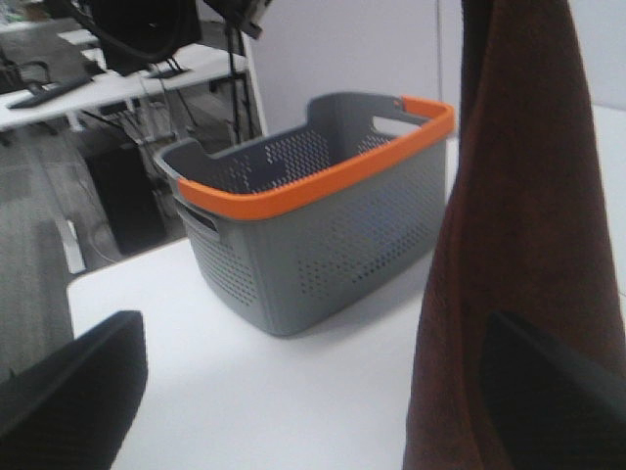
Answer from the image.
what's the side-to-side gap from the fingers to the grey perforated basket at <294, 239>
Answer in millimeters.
10 mm to the left
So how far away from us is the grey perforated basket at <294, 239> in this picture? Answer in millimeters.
approx. 424 mm
